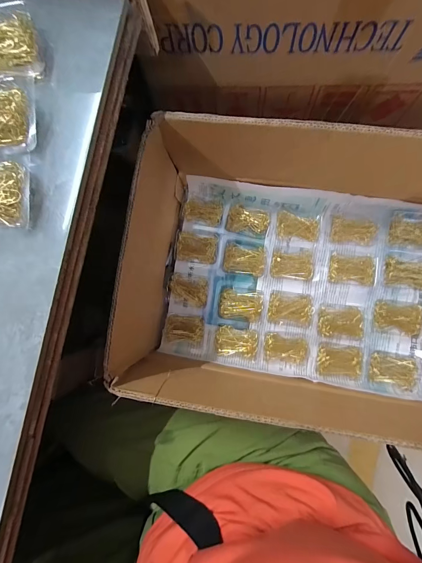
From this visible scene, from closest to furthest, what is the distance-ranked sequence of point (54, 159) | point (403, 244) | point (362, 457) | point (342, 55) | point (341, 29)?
point (54, 159) < point (341, 29) < point (342, 55) < point (403, 244) < point (362, 457)

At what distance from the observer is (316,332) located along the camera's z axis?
0.482 meters

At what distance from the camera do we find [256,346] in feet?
1.552

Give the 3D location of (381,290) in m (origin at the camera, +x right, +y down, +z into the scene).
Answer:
(0.293, 0.015, 0.475)

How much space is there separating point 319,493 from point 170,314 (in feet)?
1.102

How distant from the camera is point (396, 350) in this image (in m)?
0.471

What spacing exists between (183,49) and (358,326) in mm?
474

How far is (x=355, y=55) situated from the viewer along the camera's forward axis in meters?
0.332

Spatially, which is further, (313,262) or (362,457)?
(362,457)

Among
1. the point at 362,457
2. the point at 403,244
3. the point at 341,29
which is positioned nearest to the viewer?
the point at 341,29

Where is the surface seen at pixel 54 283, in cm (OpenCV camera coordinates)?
(-13.7, 0.1, 24.0)

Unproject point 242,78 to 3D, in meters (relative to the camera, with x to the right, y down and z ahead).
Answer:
(0.043, -0.270, 0.368)

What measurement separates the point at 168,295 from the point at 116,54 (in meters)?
0.347

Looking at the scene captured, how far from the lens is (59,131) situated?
9.96 inches

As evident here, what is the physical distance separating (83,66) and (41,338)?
250mm

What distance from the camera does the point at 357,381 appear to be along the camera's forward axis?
467 millimetres

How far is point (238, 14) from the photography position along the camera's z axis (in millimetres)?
296

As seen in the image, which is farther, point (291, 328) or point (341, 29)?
point (291, 328)

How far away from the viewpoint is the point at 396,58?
1.095ft

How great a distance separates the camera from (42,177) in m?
0.246

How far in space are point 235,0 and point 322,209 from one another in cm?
31.1

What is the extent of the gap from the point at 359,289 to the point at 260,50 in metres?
0.382

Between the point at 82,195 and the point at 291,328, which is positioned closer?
the point at 82,195
